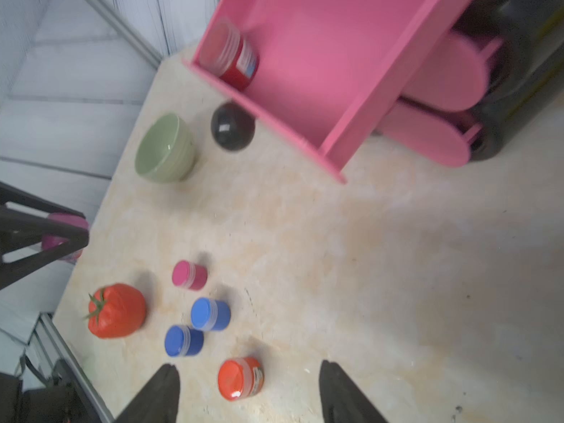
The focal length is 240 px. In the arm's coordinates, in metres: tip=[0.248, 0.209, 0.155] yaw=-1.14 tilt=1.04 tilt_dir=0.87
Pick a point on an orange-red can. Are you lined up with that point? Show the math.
Orange-red can: pixel (239, 380)
Where the gripper would land, going straight down: (350, 358)
Gap right in the image ≈ -0.087 m
Gap up in the image ≈ -0.017 m
Image right, in the arm's axes = (cos(yaw), sin(yaw)) = (cos(-1.14), sin(-1.14)) = (0.418, -0.909)
Image up, in the arm's axes = (-sin(yaw), cos(yaw)) = (0.909, 0.418)
Move = gap right × image right + gap up × image up = -0.087 × (0.418, -0.909) + (-0.017) × (0.909, 0.418) = (-0.052, 0.072) m
New position = tip + move = (0.248, 0.209) + (-0.052, 0.072) = (0.196, 0.281) m
Distance to move = √((-0.052)² + 0.072²) = 0.089 m
Lined up (within 0.02 m)? 0.089 ≥ 0.02, so no
